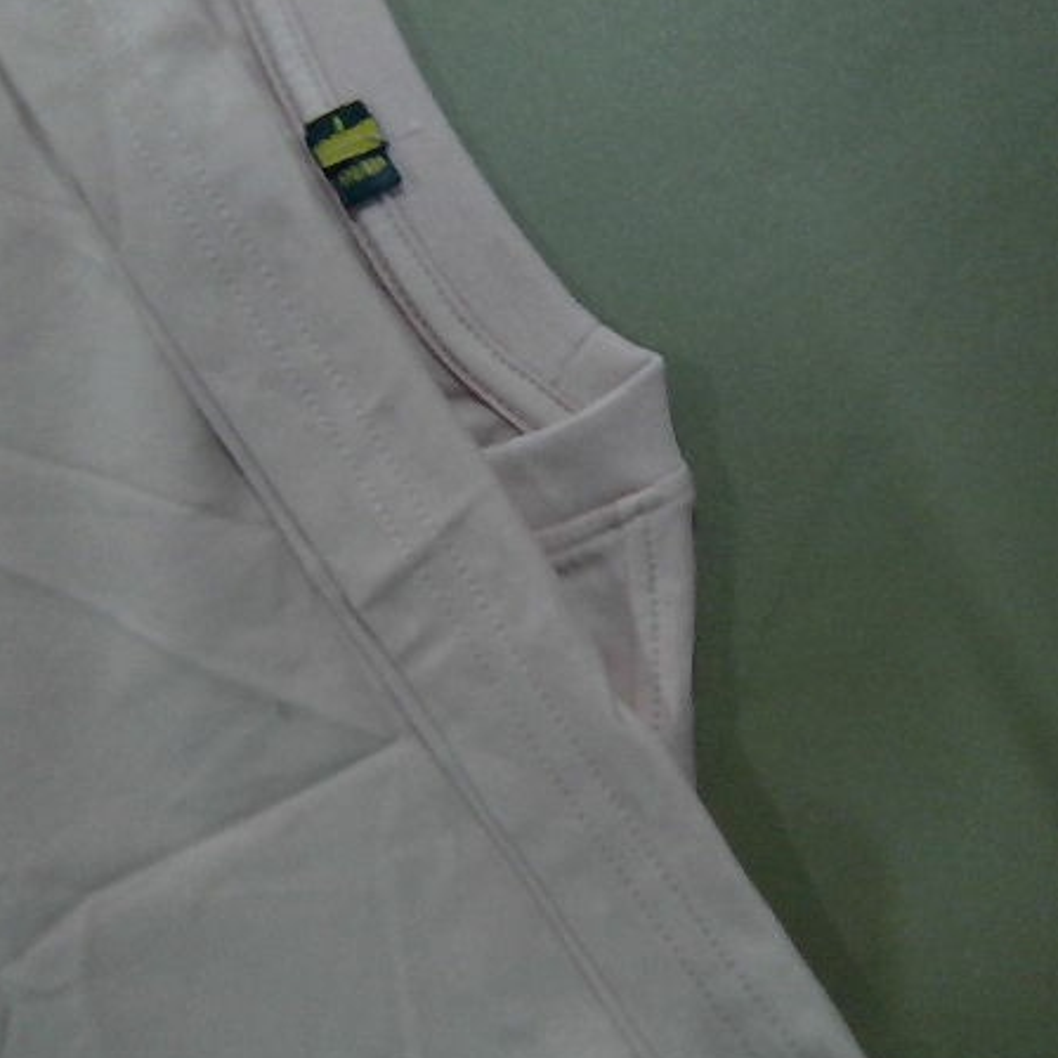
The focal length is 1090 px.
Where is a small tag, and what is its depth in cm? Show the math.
Position in the image: (343, 138)
Edge pixels: (331, 111), (374, 197)
Span in the image = √((374 - 331)² + (197 - 111)²) = 96 px
True span ≈ 1.6 cm
Distance from the camera = focal length × true span / span in the image = 1090 × 1.6 / 96 = 18.2 cm
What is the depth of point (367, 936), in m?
0.18
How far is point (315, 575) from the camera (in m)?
0.19
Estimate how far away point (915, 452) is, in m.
0.18
